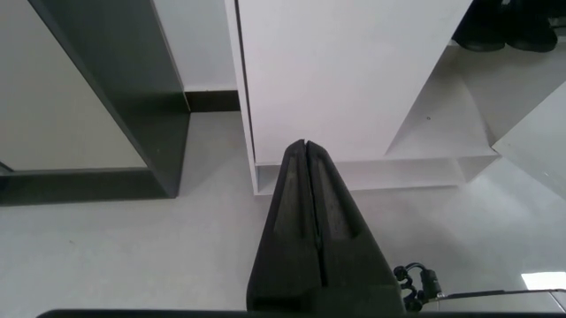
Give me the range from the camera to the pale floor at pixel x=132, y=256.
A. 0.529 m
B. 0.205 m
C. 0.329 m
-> A.
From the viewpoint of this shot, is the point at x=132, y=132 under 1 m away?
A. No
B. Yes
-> B.
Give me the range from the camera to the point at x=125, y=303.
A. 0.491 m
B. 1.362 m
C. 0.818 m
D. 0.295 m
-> A.
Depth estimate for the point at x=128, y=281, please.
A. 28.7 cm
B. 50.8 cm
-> B.
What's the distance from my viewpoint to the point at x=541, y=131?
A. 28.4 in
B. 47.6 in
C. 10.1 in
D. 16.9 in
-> D.
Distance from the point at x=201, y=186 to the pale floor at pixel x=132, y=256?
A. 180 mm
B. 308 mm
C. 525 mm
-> A.
